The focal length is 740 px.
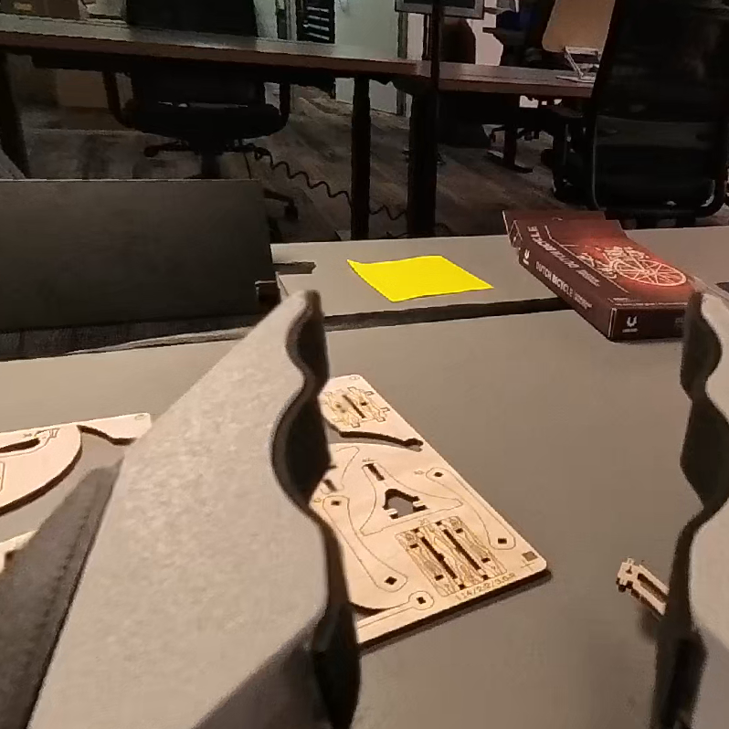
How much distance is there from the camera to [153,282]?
50.9cm

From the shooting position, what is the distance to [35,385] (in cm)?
37.6

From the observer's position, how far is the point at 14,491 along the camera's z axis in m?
0.29

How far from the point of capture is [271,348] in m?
0.12

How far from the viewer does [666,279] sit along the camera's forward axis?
18.63 inches

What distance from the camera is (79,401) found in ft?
1.19

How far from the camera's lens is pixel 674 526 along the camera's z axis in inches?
10.41

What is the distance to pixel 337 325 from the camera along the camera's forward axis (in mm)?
452

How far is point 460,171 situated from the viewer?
447.5 centimetres
